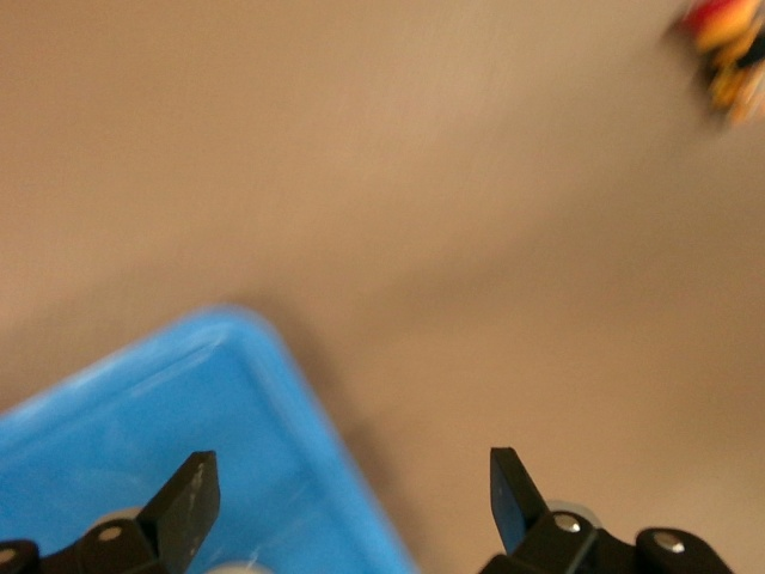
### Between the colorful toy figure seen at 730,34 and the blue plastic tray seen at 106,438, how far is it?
17.8 inches

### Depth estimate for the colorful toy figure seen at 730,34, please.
11.0 inches

